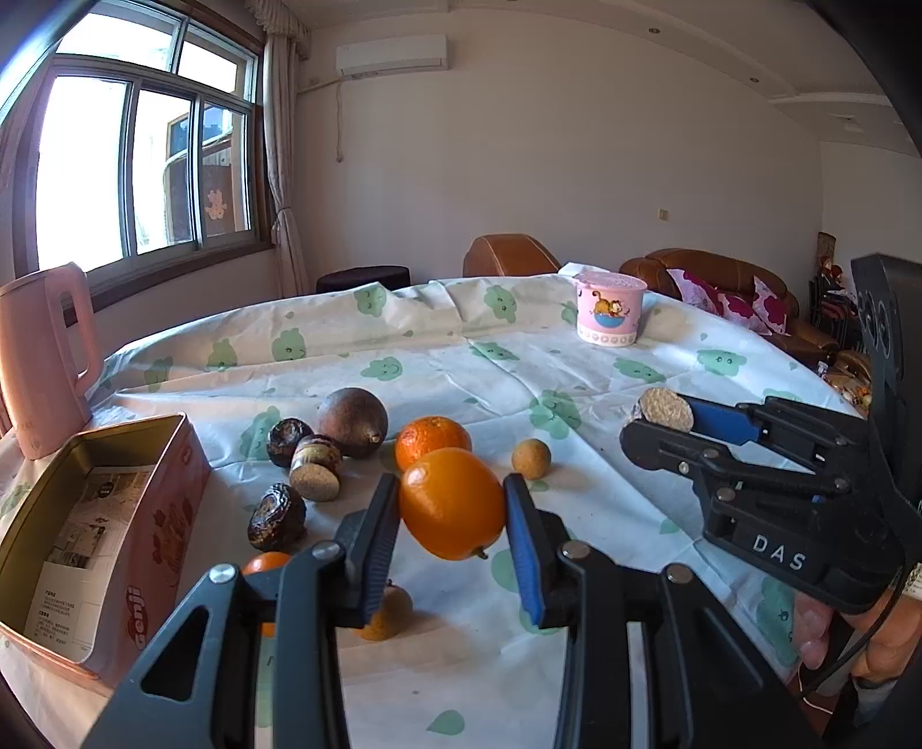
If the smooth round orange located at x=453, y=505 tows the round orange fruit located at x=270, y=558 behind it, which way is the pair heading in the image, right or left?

right

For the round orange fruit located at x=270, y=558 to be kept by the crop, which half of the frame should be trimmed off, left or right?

right

